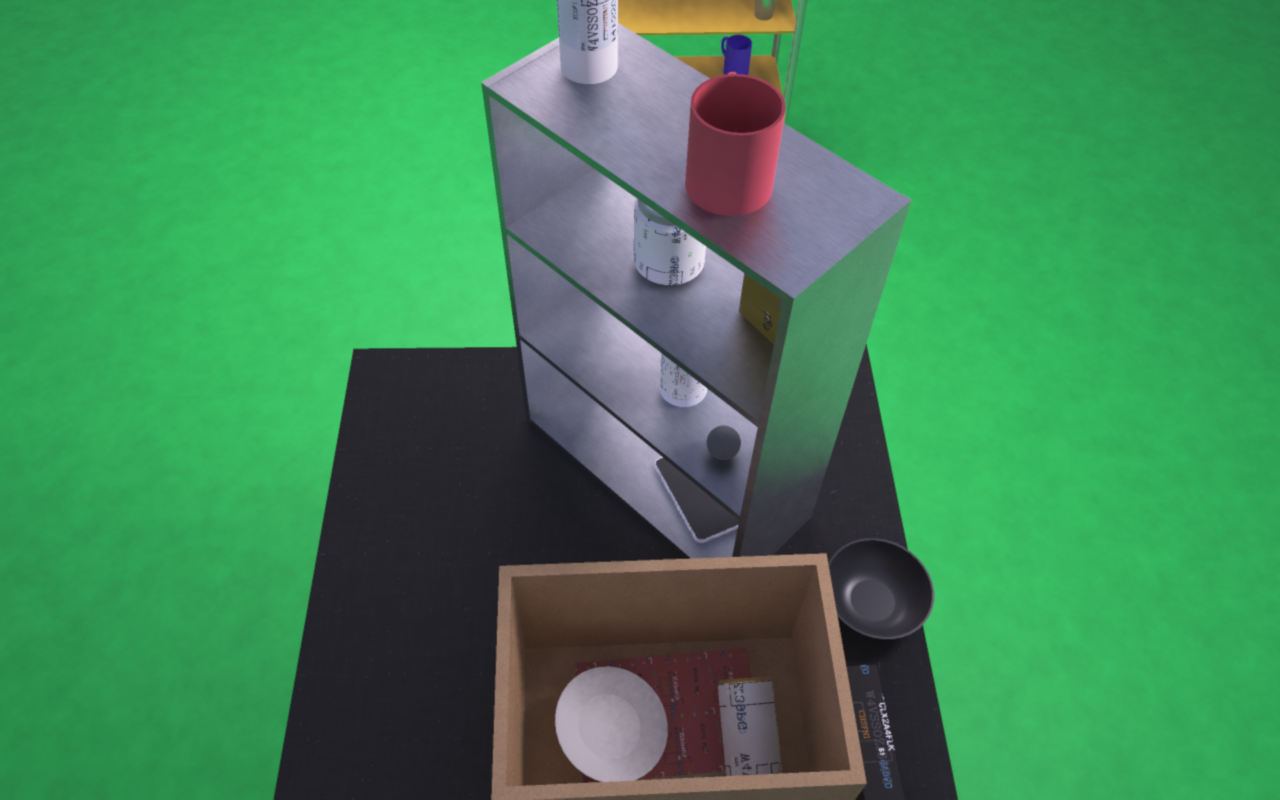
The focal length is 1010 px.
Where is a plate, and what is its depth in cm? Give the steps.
Position in the image: (611, 724)
Endpoints: (556, 724), (667, 724)
Apparent size = 667 − 556 = 111 px
Actual size ≈ 13.9 cm
Depth = focal length × actual size / apparent size = 1010 × 13.9 / 111 = 126.5 cm
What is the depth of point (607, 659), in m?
1.324
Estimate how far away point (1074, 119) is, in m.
3.130
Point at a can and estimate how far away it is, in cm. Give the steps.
Position in the image: (749, 726)
Endpoints: (722, 729), (776, 724)
Apparent size = √((776 − 722)² + (729 − 724)²) = 54 px
Actual size ≈ 6.3 cm
Depth = focal length × actual size / apparent size = 1010 × 6.3 / 54 = 117.8 cm
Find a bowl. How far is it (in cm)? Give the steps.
Position in the image: (880, 588)
Endpoints: (874, 538), (891, 638)
Apparent size = √((891 − 874)² + (638 − 538)²) = 101 px
Actual size ≈ 13.5 cm
Depth = focal length × actual size / apparent size = 1010 × 13.5 / 101 = 135.0 cm
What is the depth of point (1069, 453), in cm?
241.0
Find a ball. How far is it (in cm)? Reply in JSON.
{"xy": [723, 442], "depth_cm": 122.7}
